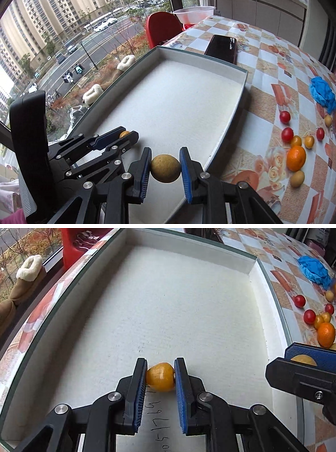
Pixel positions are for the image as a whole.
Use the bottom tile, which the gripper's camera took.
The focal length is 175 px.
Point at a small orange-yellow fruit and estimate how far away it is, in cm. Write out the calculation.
Location: (161, 377)
Opposite edges: (160, 362), (160, 392)
Span in the image = 392 − 362 = 30 px
Physical span ≈ 2.0 cm
Depth = focal length × physical span ÷ span in the image = 175 × 2.0 ÷ 30 = 11.7 cm
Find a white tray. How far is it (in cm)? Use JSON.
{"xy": [187, 244], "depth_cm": 24.3}
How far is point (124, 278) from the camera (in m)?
0.202
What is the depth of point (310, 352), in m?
0.086
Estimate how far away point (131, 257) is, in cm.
23.2
